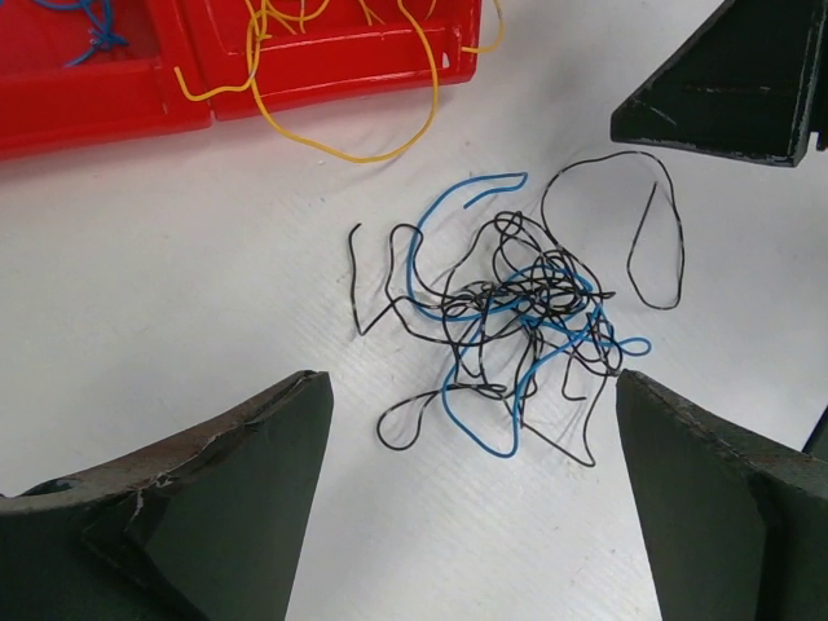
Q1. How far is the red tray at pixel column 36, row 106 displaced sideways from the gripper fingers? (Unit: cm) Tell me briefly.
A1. It comes to 15.8 centimetres to the left.

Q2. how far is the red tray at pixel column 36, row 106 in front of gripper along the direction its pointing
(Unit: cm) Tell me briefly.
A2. The red tray at pixel column 36, row 106: 10.5 centimetres.

